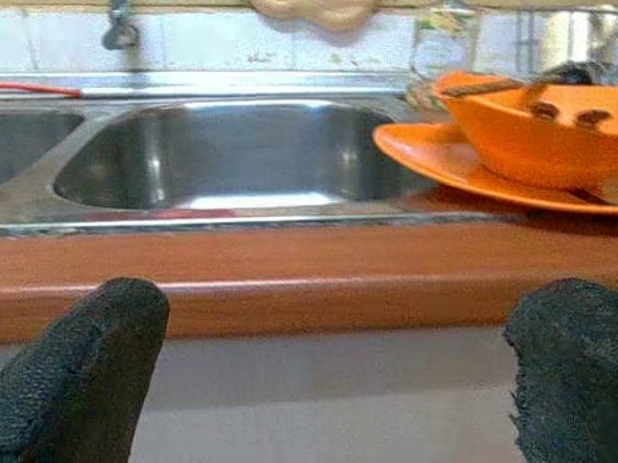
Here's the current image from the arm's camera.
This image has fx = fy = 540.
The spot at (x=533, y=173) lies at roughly 37.3 centimetres from the camera.
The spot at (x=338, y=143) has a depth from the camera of 69.5 centimetres.
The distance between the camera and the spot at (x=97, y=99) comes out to 70.8 centimetres.
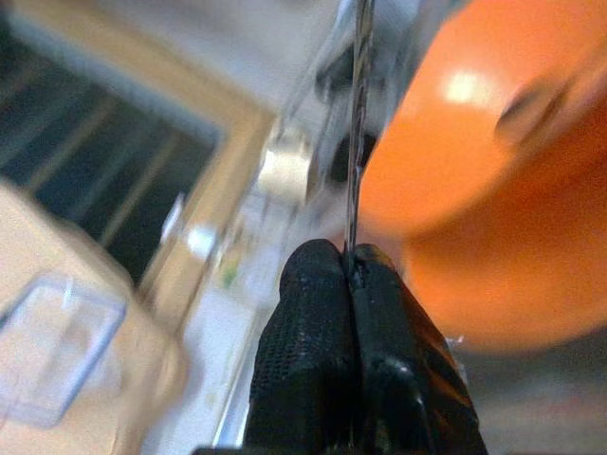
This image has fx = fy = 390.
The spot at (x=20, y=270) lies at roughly 41.3 centimetres from the camera.
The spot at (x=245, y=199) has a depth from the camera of 59.3 centimetres.
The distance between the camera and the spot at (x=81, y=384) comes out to 34.9 centimetres.
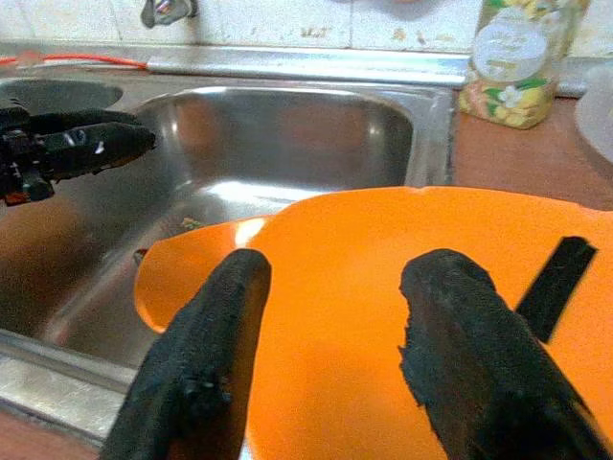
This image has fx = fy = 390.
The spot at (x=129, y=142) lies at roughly 26.2 centimetres from the camera.
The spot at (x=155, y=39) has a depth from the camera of 56.6 centimetres.
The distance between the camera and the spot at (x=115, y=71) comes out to 56.2 centimetres.
